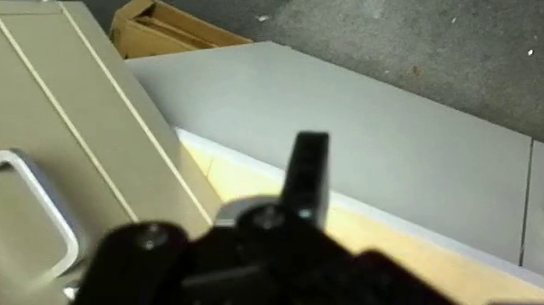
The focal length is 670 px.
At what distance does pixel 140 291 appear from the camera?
0.101 metres

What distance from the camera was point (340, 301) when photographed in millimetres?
90

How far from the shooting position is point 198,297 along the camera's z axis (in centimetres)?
11.5

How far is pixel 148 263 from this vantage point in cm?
10.7

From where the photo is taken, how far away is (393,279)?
0.307ft

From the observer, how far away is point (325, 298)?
0.092m

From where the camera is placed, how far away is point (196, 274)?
0.114 meters
